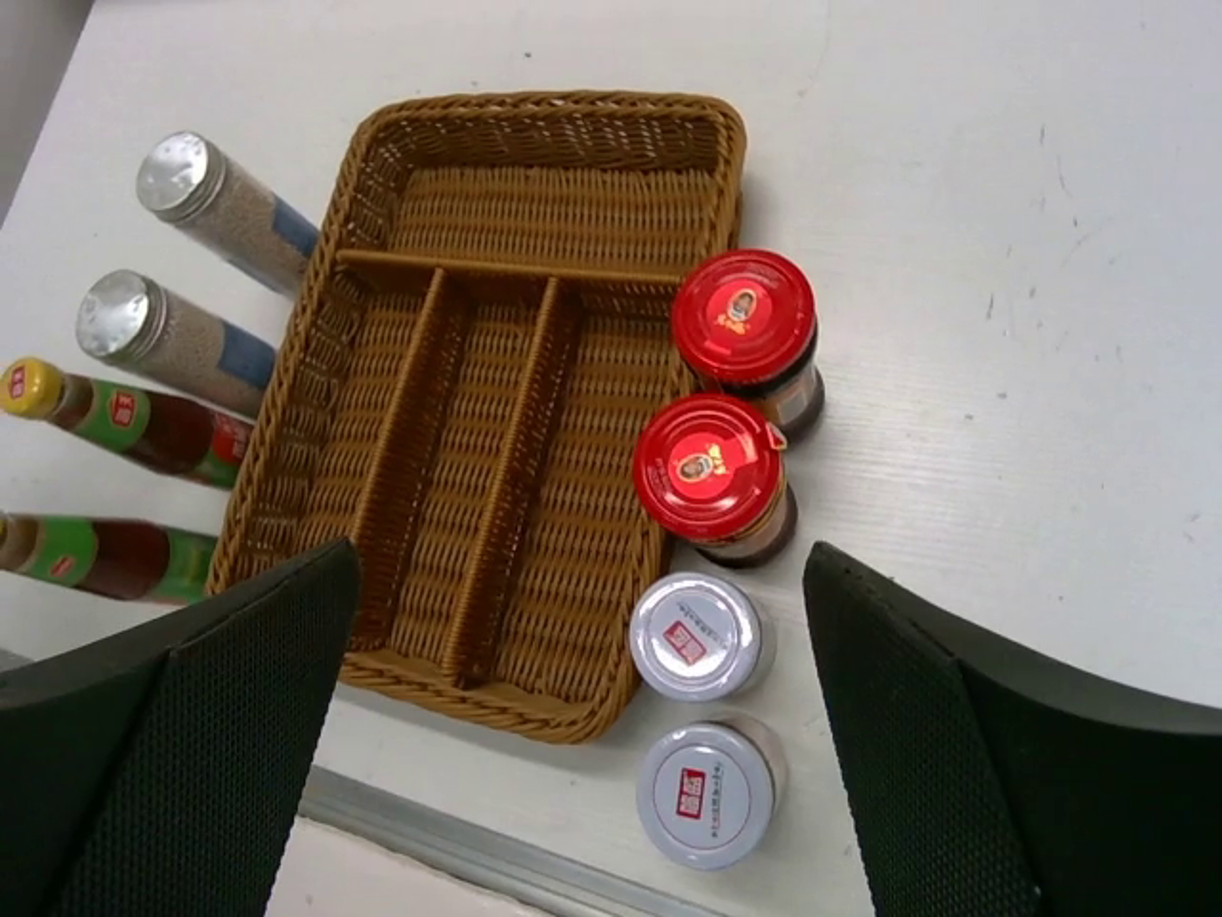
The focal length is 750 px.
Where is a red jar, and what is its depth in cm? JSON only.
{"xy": [707, 463], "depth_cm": 32.8}
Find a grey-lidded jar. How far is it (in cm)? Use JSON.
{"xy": [188, 182], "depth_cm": 45.5}
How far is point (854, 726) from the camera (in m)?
0.118
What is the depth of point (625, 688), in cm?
39.0
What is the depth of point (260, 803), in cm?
10.8
